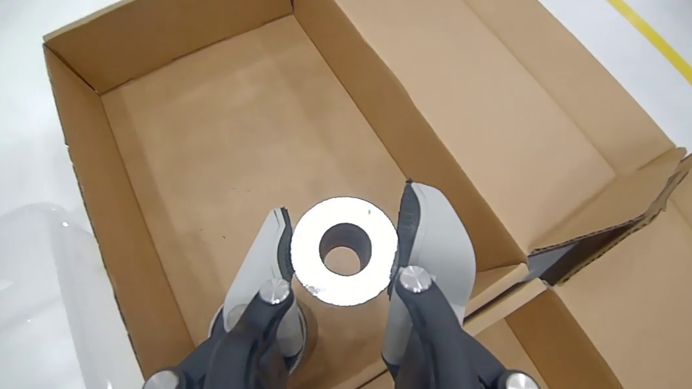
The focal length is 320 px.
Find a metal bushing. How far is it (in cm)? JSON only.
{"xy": [368, 276], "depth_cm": 11.2}
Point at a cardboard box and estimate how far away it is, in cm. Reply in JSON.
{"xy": [175, 25], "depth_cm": 26.8}
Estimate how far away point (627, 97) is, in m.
0.29
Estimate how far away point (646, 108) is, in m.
1.12
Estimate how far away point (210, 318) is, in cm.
22.4
